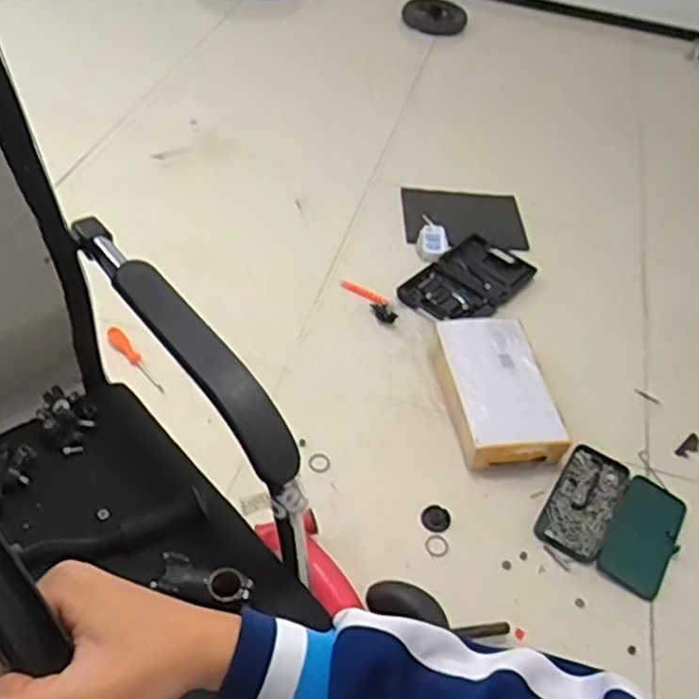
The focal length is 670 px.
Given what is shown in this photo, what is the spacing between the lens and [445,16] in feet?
8.341

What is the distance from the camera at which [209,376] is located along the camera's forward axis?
1.959 feet

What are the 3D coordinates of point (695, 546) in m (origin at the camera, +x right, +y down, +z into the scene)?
(0.654, 0.373, 1.256)

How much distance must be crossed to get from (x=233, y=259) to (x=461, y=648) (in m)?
1.439

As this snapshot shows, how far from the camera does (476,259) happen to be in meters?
1.775

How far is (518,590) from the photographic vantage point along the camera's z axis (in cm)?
117.2

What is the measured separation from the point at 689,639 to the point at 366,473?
0.643 m

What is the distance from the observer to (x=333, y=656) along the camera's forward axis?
1.116 ft

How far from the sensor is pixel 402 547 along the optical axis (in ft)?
3.917

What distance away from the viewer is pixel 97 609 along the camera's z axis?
1.024ft

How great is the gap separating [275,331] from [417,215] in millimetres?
572

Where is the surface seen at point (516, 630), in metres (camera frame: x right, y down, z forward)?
(0.284, 0.480, 1.122)

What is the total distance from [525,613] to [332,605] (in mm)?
341

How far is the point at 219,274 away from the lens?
5.475 ft

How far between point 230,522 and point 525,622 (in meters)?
0.669

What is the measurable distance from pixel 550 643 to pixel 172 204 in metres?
1.416

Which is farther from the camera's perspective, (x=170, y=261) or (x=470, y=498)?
(x=170, y=261)

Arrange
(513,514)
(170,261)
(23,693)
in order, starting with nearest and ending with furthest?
(23,693), (513,514), (170,261)

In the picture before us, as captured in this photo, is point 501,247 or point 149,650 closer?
point 149,650

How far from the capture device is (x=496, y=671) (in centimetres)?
35.8

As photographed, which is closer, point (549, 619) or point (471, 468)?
point (549, 619)

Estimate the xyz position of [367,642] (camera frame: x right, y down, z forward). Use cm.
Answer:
(1.0, 15.5, 34.6)

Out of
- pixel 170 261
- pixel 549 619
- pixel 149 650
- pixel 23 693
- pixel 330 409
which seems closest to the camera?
pixel 23 693
